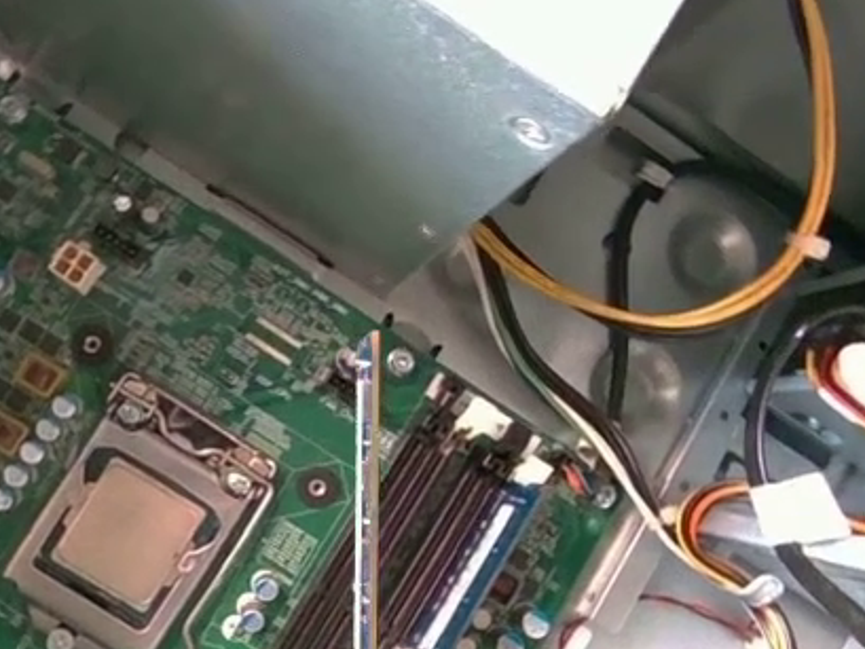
In camera coordinates, the motherboard has a depth of 22.8 cm.
Seen from the camera, the processor socket near x=163, y=491 lies at a depth of 23.0 cm.
For the processor socket near x=163, y=491, the width is 4.9 cm.
The real-world distance between the processor socket near x=163, y=491 and the motherboard near x=5, y=554 is approximately 4.6 cm.
